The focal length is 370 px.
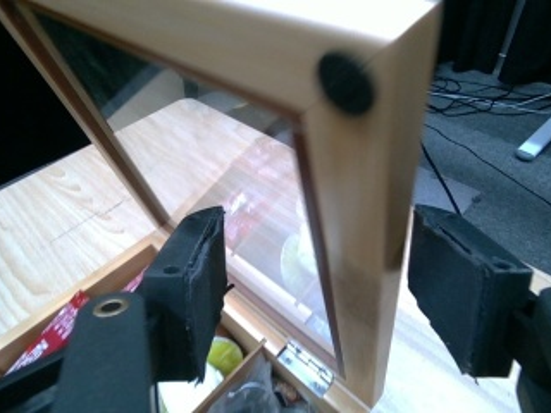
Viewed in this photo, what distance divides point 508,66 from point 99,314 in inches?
86.44

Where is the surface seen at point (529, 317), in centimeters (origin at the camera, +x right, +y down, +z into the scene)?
(4.7, 2.1, 6.7)

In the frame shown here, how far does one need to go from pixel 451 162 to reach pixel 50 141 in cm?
149.0

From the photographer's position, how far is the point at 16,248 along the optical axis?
1.437 feet

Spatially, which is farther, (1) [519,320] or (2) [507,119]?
(2) [507,119]

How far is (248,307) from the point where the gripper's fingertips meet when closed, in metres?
0.18

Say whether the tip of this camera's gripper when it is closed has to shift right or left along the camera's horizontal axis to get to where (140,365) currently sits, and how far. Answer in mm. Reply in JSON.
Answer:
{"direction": "left", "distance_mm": 31}

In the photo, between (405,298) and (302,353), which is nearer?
(302,353)

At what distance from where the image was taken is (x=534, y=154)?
1400 mm

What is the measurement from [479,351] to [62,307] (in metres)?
0.30

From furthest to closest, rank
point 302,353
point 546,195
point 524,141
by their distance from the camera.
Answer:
point 524,141, point 546,195, point 302,353

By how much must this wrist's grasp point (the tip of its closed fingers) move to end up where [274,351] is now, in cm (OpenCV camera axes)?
(-1.3, 8.9, 13.7)

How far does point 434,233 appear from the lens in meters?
0.08

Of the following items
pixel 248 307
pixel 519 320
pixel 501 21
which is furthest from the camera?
pixel 501 21

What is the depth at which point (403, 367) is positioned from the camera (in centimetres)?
30.4

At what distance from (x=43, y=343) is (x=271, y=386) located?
0.562ft

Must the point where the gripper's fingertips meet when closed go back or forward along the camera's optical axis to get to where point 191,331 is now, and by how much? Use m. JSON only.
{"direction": "back", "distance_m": 0.040}

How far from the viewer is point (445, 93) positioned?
182.3cm

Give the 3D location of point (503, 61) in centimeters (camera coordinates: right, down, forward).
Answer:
(116.6, -74.4, 186.4)

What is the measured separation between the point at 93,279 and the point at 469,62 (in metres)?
2.20

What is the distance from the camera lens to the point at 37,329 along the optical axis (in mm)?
281

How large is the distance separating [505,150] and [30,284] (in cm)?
163.6

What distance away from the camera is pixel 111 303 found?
6.7cm

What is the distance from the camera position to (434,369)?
30.1 cm

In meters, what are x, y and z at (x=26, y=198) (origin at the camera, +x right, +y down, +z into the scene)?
(-0.328, -0.010, 0.500)

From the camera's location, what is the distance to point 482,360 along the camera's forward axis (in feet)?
0.24

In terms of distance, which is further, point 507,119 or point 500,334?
point 507,119
